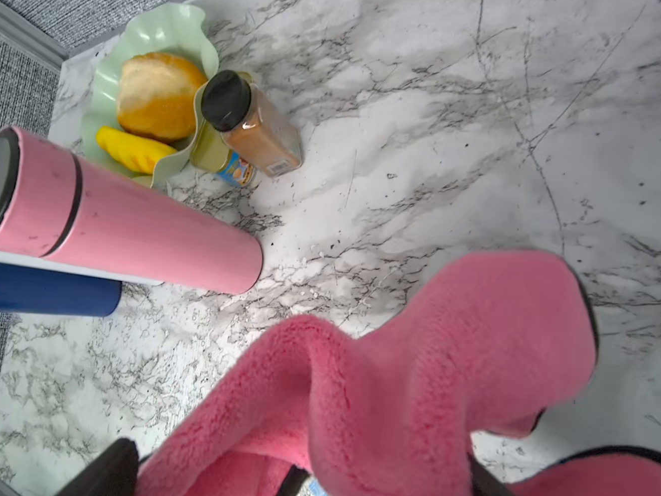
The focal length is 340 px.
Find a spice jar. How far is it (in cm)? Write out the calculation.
Position in the image: (256, 130)
Edges: (209, 81), (292, 169)
Span in pixels = √((292 - 209)² + (169 - 81)²) = 121 px
True span ≈ 10.7 cm
Depth = focal length × true span / span in pixels = 340 × 10.7 / 121 = 30.1 cm
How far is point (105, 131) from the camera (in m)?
0.421
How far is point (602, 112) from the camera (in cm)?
23.4
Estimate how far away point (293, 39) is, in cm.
38.3
